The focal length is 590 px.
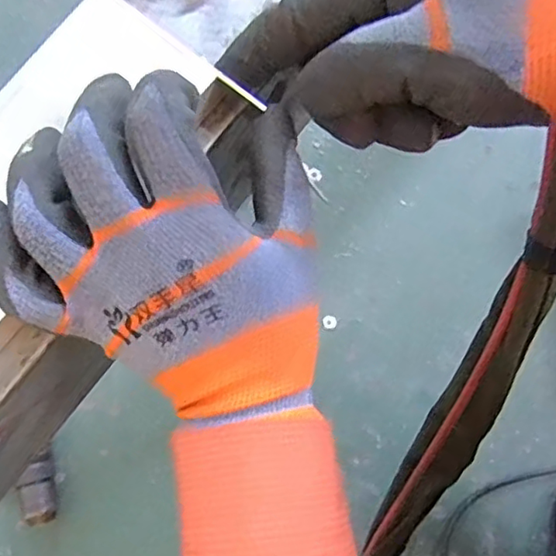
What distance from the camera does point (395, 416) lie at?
736 mm

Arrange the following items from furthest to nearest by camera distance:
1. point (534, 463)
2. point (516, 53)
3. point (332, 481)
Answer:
point (534, 463) > point (332, 481) > point (516, 53)

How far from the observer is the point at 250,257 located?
22.8 cm

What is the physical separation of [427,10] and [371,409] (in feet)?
1.923

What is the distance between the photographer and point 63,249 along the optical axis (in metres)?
0.220

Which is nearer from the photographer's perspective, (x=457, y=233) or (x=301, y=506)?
(x=301, y=506)

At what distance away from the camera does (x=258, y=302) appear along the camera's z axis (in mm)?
228

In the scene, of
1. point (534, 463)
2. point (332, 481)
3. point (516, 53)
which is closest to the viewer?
point (516, 53)

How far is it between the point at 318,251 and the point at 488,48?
0.566 metres

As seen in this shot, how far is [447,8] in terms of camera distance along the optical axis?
0.215m

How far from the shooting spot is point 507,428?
0.722m

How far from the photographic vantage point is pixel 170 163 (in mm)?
210

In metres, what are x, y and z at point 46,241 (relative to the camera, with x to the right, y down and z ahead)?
(-0.086, -0.013, 0.217)

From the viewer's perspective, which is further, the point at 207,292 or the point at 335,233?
the point at 335,233

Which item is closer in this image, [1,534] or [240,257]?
[240,257]

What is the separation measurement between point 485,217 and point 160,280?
601 mm

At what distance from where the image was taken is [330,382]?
0.749 meters

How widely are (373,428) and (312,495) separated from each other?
524 millimetres

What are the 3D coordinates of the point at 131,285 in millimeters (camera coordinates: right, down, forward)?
(-56, 4, 222)

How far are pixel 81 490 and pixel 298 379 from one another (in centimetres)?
57.6

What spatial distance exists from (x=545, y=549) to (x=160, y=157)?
0.699m

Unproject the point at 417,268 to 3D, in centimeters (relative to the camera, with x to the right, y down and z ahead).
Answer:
(17.5, -0.8, 76.9)

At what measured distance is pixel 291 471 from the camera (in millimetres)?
229
